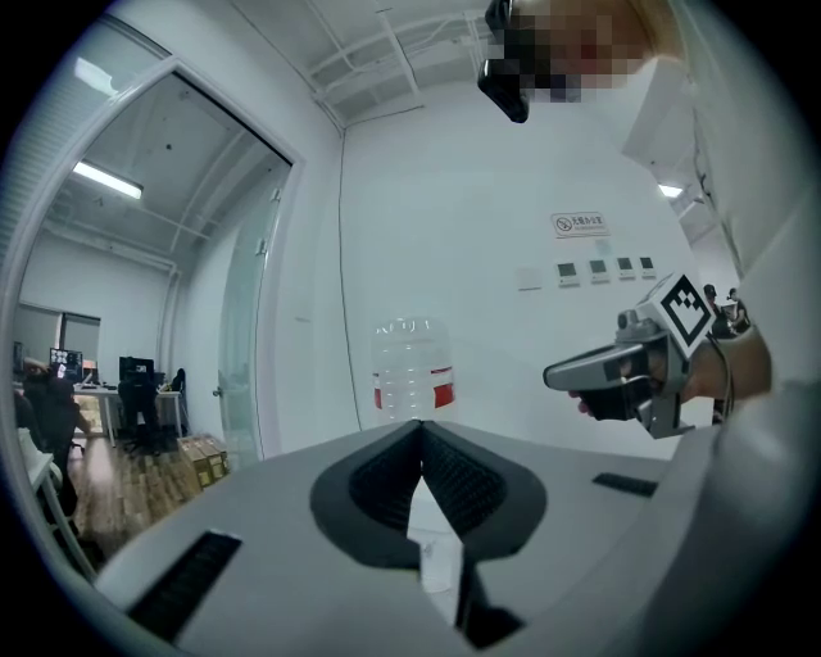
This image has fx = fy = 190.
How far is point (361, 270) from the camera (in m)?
0.871
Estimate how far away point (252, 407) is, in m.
0.619
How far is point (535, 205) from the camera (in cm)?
66.2
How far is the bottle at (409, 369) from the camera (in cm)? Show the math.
Physical size ≈ 22.2 cm
Edges: (372, 372), (451, 367)
Size in pixels = √((451 - 372)² + (372 - 367)²) = 79 px
Distance = focal length × physical size / size in pixels = 190 × 22.2 / 79 = 53.4 cm
